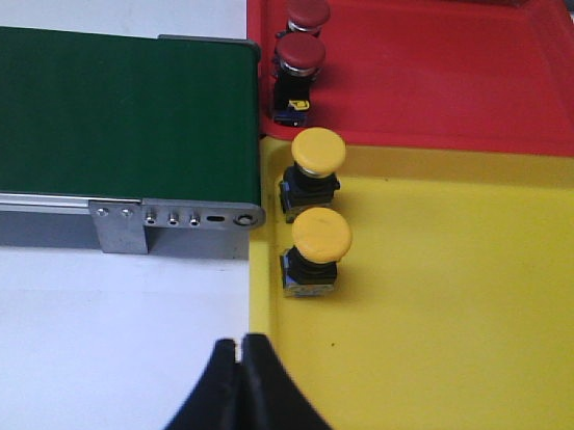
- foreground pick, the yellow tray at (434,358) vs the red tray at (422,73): yellow tray
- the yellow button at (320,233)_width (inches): 1.5
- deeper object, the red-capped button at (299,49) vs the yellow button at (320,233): red-capped button
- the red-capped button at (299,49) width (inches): 1.4
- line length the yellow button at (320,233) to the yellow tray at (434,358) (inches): 5.1
